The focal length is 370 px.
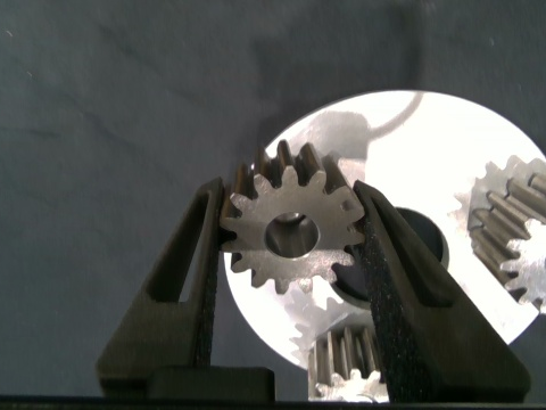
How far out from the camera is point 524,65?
0.13 meters

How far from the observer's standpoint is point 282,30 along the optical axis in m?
0.13

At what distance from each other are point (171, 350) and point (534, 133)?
149 mm

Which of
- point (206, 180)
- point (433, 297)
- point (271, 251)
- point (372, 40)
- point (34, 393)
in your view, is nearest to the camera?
point (433, 297)

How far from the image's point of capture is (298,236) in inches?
4.65

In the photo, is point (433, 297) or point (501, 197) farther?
point (501, 197)

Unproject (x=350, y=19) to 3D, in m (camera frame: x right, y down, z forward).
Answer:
(0.028, -0.066, 0.132)

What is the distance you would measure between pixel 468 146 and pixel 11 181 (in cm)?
19.4

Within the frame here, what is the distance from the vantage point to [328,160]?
0.411 feet

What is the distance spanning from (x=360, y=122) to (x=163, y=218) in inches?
3.65

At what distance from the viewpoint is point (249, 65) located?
139 mm

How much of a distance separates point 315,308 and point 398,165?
7.2 cm

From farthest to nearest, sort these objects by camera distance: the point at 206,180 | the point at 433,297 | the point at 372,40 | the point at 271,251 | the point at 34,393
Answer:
the point at 34,393 → the point at 206,180 → the point at 372,40 → the point at 271,251 → the point at 433,297

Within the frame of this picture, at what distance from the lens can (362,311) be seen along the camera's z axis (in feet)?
0.55

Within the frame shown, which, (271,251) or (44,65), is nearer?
(271,251)

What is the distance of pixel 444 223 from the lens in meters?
0.15

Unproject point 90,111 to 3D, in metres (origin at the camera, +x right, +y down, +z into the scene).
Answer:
(-0.076, -0.039, 0.149)

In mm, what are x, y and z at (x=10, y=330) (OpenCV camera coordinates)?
(-144, 69, 195)

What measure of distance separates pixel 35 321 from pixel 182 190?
11.6 centimetres

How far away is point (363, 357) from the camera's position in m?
0.16

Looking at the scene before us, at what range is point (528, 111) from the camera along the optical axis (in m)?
0.14

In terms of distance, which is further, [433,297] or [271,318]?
[271,318]
